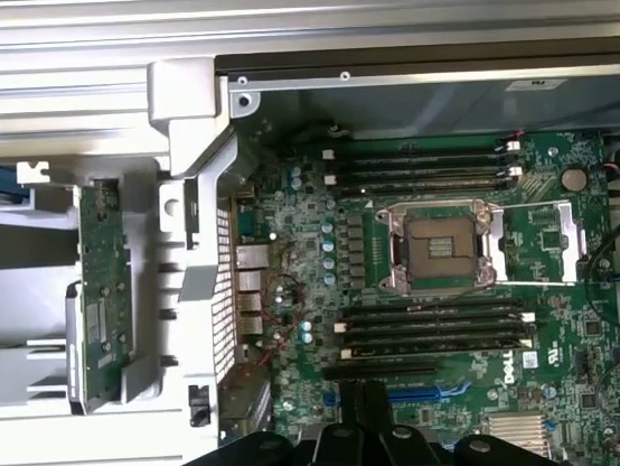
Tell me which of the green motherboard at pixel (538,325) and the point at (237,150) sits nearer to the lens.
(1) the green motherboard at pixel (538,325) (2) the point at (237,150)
(2)
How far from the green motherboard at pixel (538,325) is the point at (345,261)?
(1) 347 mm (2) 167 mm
(2)
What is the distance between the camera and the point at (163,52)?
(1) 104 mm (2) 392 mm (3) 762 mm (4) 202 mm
(2)
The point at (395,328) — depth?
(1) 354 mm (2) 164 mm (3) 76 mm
(1)
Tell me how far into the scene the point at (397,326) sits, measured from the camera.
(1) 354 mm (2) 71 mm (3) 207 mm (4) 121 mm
(1)
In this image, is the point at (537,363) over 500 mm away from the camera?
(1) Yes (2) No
(2)
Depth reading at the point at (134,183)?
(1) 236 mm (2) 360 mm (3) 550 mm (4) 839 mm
(2)
